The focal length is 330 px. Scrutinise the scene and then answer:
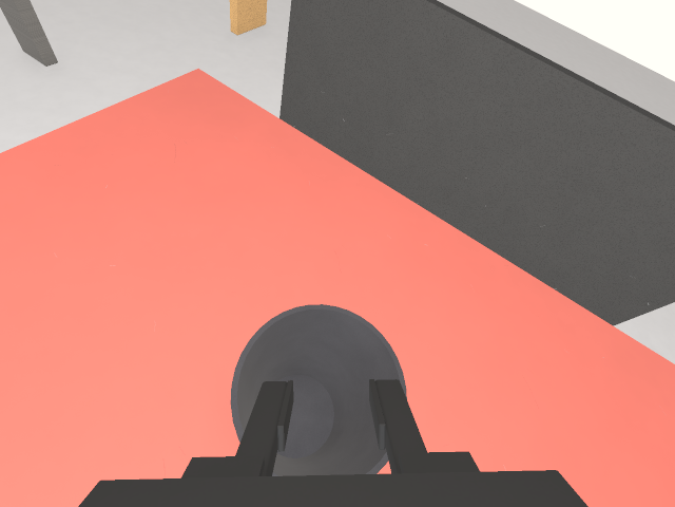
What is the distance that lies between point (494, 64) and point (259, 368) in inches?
20.22

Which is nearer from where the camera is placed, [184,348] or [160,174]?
[184,348]

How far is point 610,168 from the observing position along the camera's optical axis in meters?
0.481

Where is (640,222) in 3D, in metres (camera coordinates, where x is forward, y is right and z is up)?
(0.506, 0.467, 0.048)

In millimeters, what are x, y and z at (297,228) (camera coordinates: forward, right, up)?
(353, -43, 27)

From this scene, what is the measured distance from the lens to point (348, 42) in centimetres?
56.0

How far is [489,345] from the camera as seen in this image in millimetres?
330

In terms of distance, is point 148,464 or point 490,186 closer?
point 148,464

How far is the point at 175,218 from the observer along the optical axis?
325 mm

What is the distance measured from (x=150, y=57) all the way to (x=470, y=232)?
64.67 inches

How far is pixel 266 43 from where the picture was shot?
5.922 ft

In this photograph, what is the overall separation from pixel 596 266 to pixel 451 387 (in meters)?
0.474

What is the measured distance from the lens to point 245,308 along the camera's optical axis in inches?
11.50

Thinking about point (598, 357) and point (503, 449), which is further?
point (598, 357)

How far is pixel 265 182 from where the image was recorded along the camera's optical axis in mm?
378

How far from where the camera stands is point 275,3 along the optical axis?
209.2 cm

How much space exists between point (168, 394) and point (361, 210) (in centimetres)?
26.2
